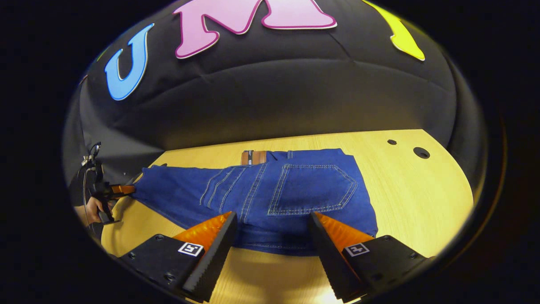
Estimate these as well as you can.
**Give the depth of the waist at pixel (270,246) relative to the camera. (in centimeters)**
15.8 centimeters

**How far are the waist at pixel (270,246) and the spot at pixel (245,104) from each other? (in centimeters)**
34.7 centimeters

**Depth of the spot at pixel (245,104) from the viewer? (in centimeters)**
34.5 centimeters

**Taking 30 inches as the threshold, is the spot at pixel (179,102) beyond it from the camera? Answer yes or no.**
no

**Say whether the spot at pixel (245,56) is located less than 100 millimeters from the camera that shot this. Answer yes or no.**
no

